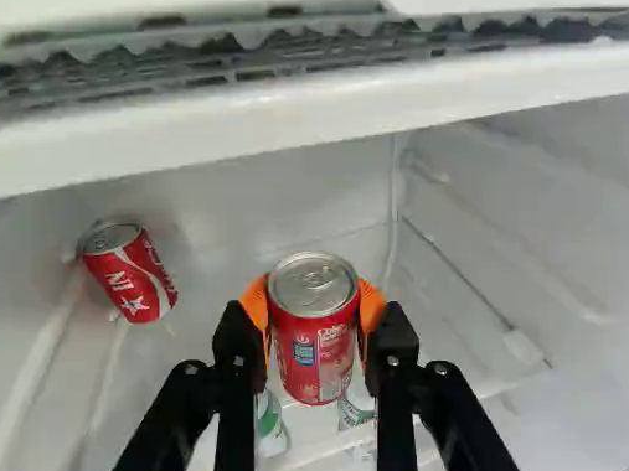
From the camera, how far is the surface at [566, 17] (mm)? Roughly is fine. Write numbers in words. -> eighty-seven millimetres
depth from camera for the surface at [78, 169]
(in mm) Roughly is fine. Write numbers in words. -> seventy-four millimetres
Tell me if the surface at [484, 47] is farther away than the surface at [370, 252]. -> no
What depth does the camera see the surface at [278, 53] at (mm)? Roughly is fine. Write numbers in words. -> seventy-three millimetres
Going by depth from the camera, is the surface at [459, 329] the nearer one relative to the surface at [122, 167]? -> no
